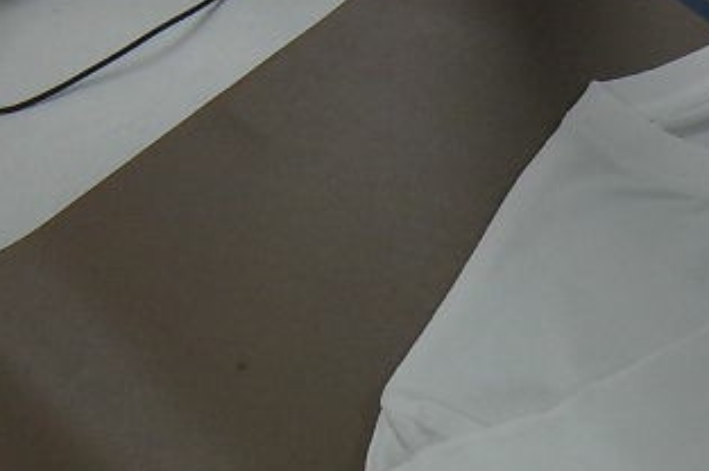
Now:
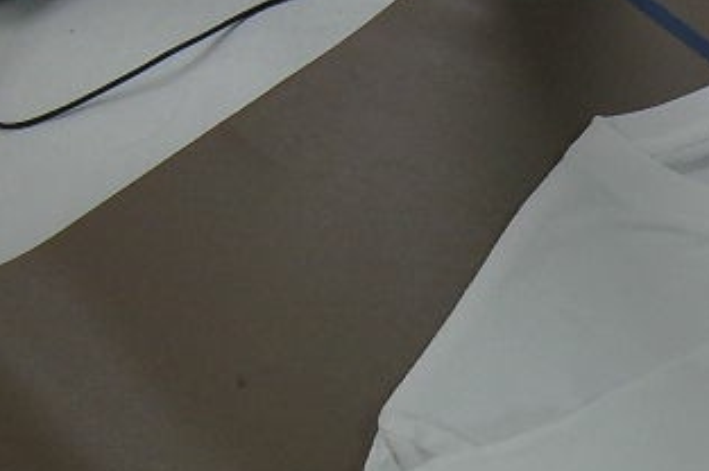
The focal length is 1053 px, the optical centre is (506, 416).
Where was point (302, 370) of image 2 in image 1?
[302, 352]
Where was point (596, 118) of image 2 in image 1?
[593, 83]
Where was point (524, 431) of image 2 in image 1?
[529, 407]
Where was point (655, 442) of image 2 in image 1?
[662, 414]
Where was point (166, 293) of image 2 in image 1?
[161, 277]
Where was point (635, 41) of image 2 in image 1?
[630, 3]
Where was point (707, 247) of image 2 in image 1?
out of view
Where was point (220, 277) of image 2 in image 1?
[216, 259]
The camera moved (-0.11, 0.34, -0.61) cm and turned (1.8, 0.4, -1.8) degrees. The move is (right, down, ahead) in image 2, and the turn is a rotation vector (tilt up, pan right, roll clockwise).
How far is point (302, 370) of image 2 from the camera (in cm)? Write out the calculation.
Match in image 1: (302, 352)
Lens distortion: small
Corrected for the turn = (302, 352) rotated by (-1.8, -0.4, 1.8) degrees = (296, 379)
Shift in y = 379 − 370 = 9 px, too small to triangulate
Estimated depth ≈ 43.7 cm
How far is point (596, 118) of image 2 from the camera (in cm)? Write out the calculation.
Match in image 1: (593, 83)
Lens distortion: small
Corrected for the turn = (593, 83) rotated by (-1.8, -0.4, 1.8) degrees = (595, 122)
Shift in y = 122 − 118 = 4 px, too small to triangulate
Estimated depth ≈ 49.3 cm
